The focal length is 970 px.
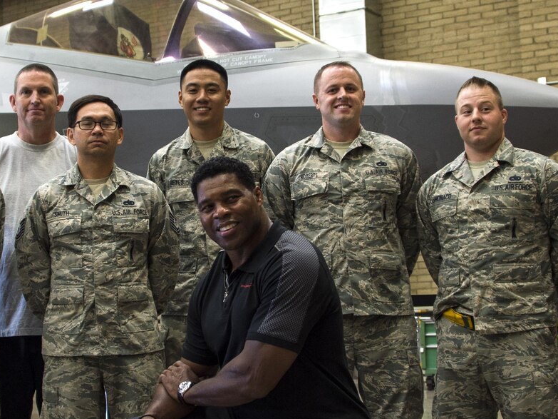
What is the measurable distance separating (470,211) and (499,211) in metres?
0.11

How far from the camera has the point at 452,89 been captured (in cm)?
601

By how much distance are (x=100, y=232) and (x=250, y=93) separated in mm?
2451

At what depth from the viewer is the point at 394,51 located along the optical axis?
14728 millimetres

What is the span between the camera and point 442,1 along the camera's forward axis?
14.4 m

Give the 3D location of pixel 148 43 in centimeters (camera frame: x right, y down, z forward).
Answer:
(-86, -108, 631)

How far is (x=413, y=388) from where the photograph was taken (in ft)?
12.1

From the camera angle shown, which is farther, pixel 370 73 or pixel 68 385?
pixel 370 73

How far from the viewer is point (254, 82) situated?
6031mm

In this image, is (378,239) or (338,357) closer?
(338,357)

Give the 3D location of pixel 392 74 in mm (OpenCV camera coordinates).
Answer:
(704, -840, 6073)

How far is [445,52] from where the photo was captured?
14298 mm

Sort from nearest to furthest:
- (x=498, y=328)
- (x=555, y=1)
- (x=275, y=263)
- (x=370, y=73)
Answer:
(x=275, y=263), (x=498, y=328), (x=370, y=73), (x=555, y=1)

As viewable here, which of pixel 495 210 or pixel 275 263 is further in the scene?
pixel 495 210

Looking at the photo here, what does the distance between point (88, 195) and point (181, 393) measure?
1.07 metres

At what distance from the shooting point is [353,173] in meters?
3.90

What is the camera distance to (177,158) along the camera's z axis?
4243 millimetres

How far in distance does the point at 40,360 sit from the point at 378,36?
11255 mm

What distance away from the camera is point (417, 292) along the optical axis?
14.6 metres

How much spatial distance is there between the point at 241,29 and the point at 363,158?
106 inches

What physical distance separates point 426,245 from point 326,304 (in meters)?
1.23

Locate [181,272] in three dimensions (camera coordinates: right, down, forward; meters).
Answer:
(-0.42, 0.27, 4.15)

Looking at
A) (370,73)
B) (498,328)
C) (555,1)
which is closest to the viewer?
(498,328)
